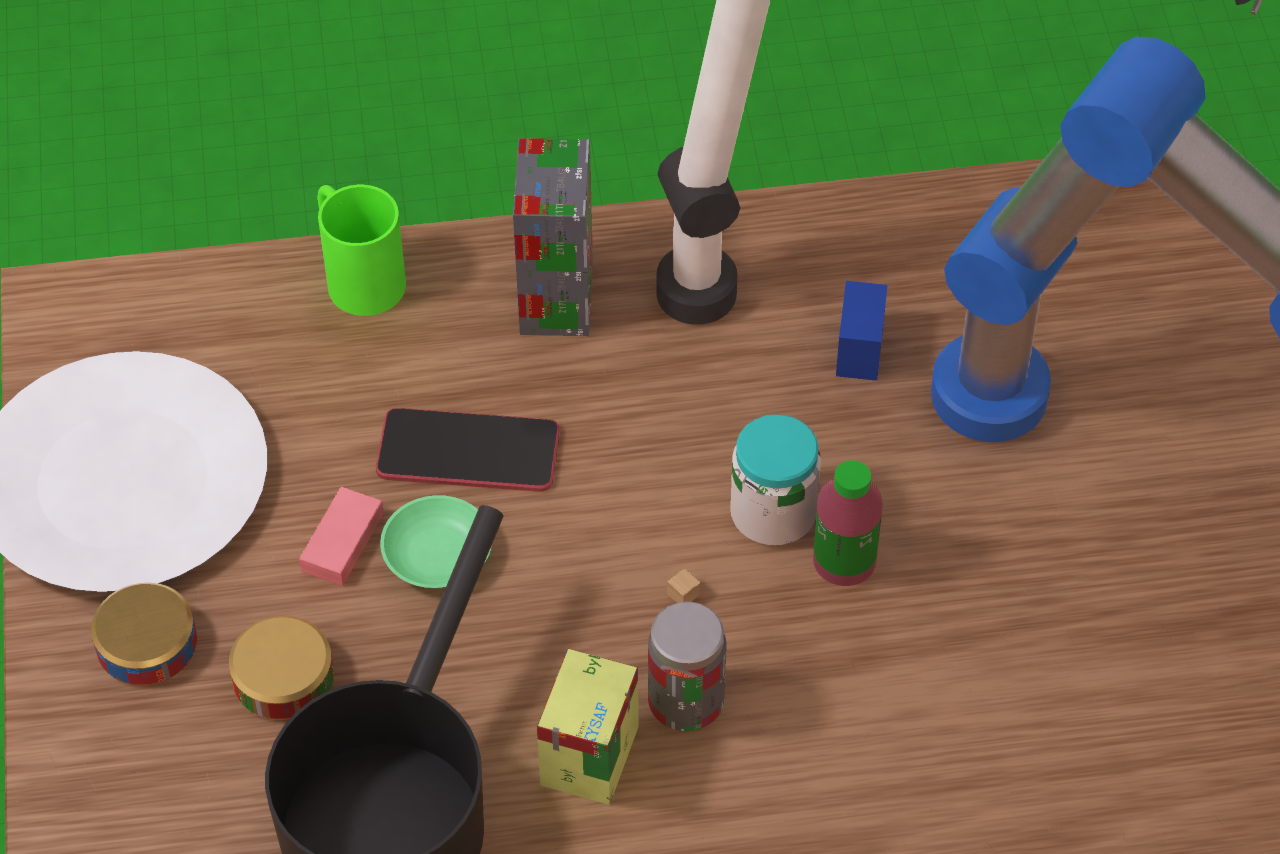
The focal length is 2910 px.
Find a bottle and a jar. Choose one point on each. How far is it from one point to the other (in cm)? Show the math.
Bottle: at (847, 526), depth ≈ 242.2 cm
Jar: at (775, 480), depth ≈ 243.9 cm
Gap across the image ≈ 7.0 cm
Depth gap = 243.9 - 242.2 = 1.7 cm
Straight-line distance = √(gap across the image² + depth gap²) = √(7.0² + 1.7²) = 7.2 cm
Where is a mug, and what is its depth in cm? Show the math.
Location: (361, 248)
Opposite edges: (355, 185), (369, 315)
Size in pixels = √((369 - 355)² + (315 - 185)²) = 131 px
Physical size ≈ 12.0 cm
Depth = focal length · physical size / size in pixels = 2910 · 12.0 / 131 = 266.6 cm
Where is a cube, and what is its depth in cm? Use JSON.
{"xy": [683, 587], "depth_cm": 246.8}
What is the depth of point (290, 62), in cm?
370.4
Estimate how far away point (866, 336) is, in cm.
258.2
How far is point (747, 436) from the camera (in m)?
2.464
